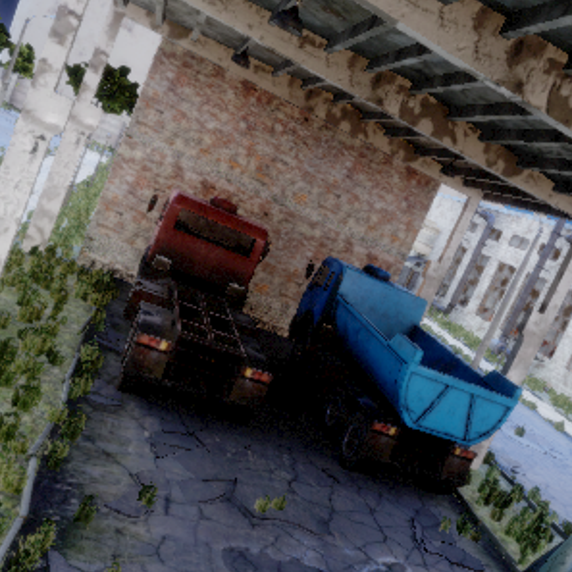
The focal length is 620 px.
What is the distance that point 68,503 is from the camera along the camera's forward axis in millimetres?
8838

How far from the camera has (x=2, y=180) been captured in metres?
13.2

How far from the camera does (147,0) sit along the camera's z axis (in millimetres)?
18047

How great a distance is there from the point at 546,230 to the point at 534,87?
4232 centimetres

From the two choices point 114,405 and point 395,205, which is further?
point 395,205

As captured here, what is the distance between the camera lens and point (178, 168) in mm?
21241

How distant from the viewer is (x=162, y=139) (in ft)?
68.8

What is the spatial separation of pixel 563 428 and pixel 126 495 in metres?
23.7

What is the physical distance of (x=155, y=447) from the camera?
36.7ft

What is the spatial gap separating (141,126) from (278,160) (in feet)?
14.5

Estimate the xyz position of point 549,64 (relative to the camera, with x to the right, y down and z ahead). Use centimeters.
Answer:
(372, -309, 831)

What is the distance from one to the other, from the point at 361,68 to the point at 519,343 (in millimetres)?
8397

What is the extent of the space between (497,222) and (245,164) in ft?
126

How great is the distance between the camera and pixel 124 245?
2152cm

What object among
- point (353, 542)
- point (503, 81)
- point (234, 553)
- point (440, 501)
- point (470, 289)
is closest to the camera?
point (503, 81)

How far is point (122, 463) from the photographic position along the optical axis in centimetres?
1037

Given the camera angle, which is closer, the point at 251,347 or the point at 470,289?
the point at 251,347

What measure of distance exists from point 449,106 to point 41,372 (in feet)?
34.3

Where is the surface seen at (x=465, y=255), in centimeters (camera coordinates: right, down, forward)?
(1740, -289, 5738)

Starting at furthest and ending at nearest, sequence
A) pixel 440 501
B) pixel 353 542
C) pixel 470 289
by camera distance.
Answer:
1. pixel 470 289
2. pixel 440 501
3. pixel 353 542

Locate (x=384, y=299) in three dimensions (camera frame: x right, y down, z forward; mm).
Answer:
(2974, 426, 17868)

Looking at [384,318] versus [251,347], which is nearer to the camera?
[251,347]

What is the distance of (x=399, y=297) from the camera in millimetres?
17982
